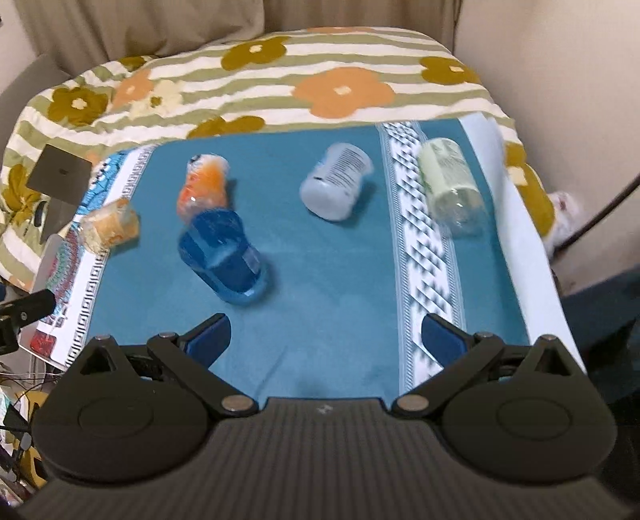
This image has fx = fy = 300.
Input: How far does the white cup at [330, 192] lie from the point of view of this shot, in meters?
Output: Around 0.302 meters.
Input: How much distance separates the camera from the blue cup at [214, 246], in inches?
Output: Around 11.3 inches.
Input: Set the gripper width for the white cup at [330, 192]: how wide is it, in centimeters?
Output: I'd put it at 5.6 centimeters.
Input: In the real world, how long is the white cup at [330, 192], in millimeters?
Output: Around 90 millimeters long.
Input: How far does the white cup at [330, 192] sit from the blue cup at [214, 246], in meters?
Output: Looks like 0.130 meters.
